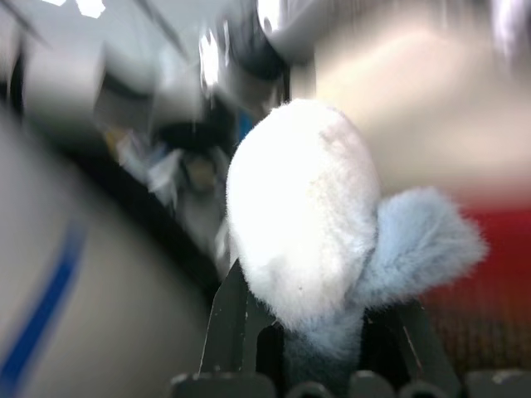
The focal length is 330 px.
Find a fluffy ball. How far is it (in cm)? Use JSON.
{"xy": [304, 207], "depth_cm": 6.2}
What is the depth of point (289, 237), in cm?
6.1
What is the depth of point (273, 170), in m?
0.064
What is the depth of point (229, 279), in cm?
7.2
